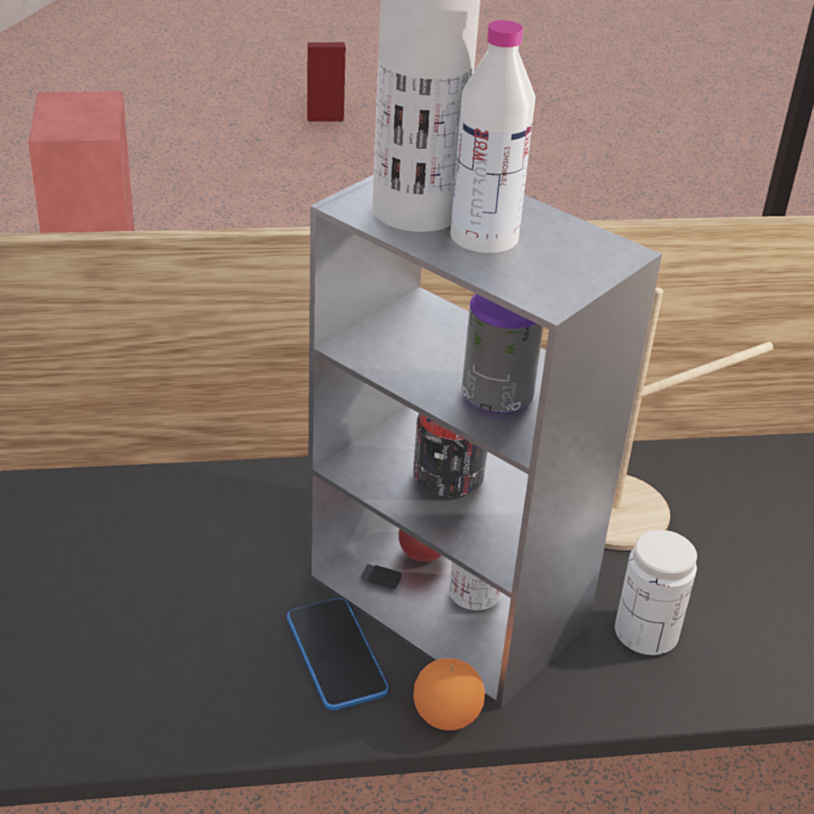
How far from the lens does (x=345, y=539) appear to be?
5.291 feet

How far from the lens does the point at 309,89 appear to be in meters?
4.348

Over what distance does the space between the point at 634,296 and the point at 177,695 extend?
0.659 metres

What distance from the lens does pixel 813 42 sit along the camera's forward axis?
10.541 ft

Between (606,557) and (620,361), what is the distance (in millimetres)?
435

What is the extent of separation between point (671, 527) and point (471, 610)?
31.4cm

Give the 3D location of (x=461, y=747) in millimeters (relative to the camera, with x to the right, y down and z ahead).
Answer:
(59, 364, 1405)

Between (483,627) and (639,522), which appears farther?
(639,522)

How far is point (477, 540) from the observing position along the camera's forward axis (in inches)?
55.40

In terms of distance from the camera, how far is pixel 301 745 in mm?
1396

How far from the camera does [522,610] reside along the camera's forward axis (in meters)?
1.371

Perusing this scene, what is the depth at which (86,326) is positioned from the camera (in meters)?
1.802

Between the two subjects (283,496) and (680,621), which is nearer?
(680,621)

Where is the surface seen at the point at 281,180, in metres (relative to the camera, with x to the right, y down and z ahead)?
(-0.391, -0.705, 4.083)

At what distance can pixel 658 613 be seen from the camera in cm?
147.5

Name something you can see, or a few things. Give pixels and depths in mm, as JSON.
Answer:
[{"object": "phone", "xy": [337, 654], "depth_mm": 1489}, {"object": "bottle", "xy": [493, 146], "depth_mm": 1167}]

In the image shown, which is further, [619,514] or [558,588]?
[619,514]

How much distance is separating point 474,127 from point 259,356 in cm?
77.6
